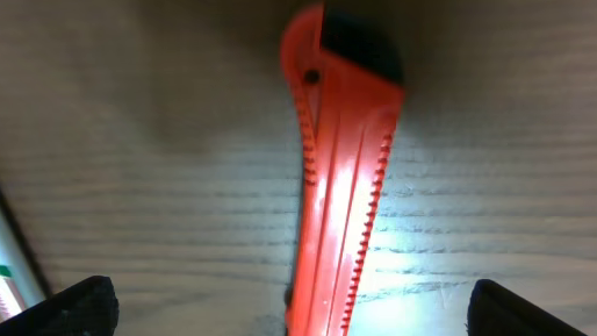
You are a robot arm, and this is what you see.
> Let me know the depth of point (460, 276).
0.153 meters
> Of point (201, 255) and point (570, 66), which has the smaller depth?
point (570, 66)
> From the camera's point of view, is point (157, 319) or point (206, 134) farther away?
point (157, 319)
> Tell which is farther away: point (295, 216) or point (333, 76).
point (295, 216)
